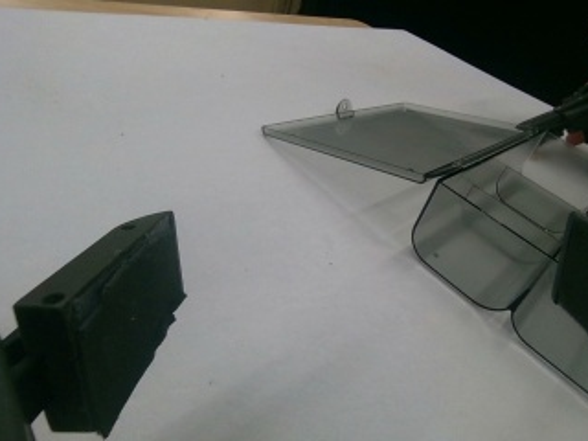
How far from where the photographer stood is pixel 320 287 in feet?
0.583

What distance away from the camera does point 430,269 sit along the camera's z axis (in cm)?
20.6

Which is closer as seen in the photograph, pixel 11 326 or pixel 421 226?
pixel 11 326

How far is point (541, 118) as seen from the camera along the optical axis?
369mm

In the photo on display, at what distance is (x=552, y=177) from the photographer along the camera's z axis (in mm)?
348

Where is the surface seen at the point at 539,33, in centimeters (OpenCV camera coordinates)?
(51.0, -38.9, 78.7)

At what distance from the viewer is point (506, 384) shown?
15.9 cm

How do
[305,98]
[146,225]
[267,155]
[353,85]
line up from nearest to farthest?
[146,225] < [267,155] < [305,98] < [353,85]

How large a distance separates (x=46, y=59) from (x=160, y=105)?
0.280 feet

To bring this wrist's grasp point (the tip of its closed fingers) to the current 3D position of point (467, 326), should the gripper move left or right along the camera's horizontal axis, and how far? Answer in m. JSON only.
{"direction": "right", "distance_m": 0.063}

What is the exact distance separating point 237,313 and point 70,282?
3.81 inches

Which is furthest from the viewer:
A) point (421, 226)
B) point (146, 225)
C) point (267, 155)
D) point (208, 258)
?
point (267, 155)

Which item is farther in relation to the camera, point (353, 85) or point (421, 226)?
point (353, 85)

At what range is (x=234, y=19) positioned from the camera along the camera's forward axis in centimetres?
47.0

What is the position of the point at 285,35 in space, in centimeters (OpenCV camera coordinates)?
(-0.9, -21.8, 47.1)

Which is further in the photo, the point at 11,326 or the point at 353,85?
the point at 353,85

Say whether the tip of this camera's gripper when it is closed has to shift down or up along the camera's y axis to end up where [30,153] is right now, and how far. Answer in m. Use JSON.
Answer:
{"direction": "up", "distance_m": 0.040}

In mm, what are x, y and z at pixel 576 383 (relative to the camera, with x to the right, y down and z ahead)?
(126, 73, 167)

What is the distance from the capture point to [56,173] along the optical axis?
0.194 m

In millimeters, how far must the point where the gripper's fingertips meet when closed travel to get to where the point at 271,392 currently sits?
61

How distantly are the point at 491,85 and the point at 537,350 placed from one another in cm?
49.2

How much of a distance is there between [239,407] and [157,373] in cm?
2.9

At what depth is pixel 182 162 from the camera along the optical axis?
0.739 ft

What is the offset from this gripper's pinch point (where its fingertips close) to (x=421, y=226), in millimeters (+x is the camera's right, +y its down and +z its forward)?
(47, -4, 87)

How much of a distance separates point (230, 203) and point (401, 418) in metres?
0.127

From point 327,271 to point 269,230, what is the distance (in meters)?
0.036

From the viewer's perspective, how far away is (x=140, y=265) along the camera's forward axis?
76 mm
